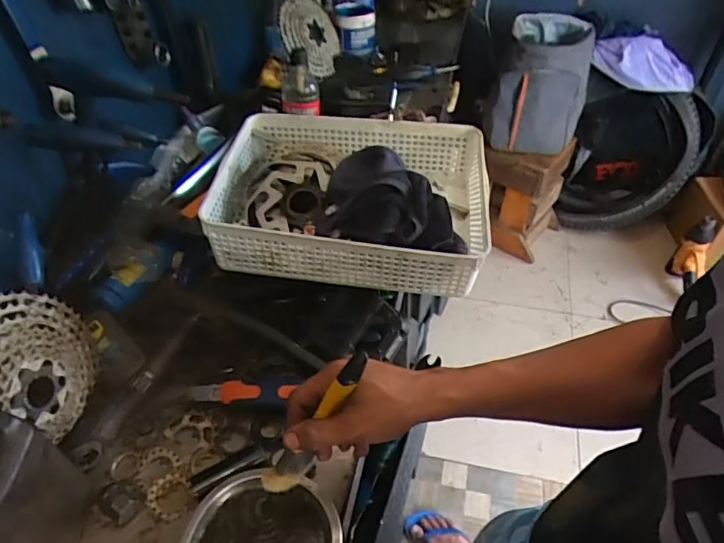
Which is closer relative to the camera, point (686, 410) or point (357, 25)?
point (686, 410)

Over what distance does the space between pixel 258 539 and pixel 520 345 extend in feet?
4.418

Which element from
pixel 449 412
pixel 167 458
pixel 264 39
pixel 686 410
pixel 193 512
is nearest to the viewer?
pixel 686 410

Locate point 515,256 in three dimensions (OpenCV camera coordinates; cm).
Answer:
(55.5, -5.5, 184.9)

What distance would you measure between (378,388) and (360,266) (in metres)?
0.178

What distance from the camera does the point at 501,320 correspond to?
5.615 ft

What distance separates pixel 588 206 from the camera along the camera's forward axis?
2034 millimetres

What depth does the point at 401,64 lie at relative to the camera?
1.237 metres

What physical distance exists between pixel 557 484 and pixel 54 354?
49.34 inches

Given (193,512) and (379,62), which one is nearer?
(193,512)

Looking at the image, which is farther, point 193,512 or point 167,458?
point 167,458

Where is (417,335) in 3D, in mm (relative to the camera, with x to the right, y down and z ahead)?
(153, 177, 1408)

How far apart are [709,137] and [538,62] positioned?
0.722m

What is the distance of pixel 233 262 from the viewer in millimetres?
606

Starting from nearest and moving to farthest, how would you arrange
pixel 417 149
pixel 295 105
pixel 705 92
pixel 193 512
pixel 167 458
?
1. pixel 193 512
2. pixel 167 458
3. pixel 417 149
4. pixel 295 105
5. pixel 705 92

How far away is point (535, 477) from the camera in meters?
1.345

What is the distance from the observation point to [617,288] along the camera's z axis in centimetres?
178.0

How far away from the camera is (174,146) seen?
83.7 cm

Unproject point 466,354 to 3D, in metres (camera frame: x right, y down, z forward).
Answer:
(0.338, 0.270, 1.657)

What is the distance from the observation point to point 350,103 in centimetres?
102.4

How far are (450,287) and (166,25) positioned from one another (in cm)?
57.0

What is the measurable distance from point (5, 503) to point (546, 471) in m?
1.262

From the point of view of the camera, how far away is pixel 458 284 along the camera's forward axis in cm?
57.9
